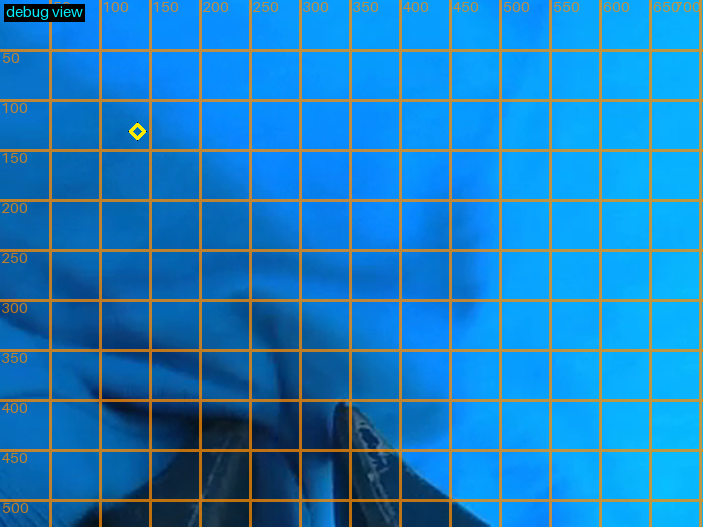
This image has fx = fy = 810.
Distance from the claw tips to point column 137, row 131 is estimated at 0.059 m.
